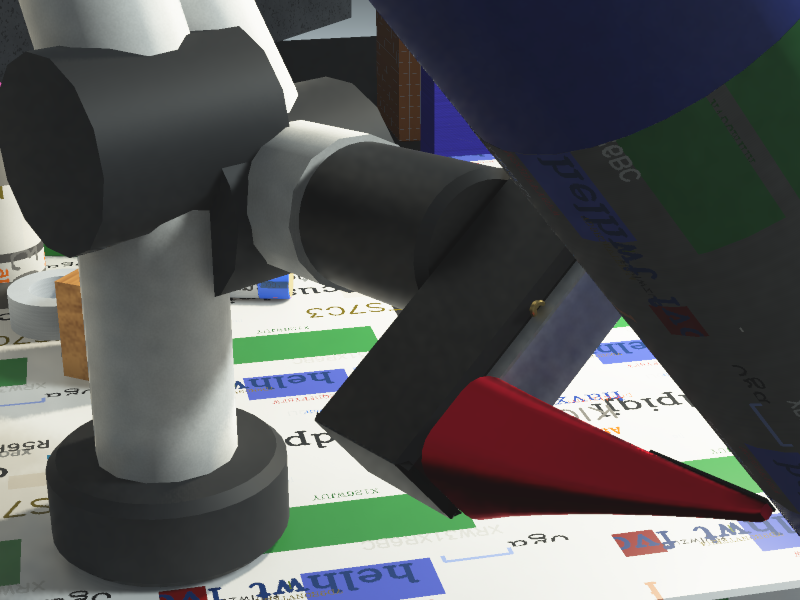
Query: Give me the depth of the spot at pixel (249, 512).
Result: 20.9 in.
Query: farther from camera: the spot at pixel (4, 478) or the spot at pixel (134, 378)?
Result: The spot at pixel (4, 478).
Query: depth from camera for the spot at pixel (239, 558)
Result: 21.0 in.
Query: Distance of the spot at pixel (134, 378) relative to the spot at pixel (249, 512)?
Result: 2.6 in.
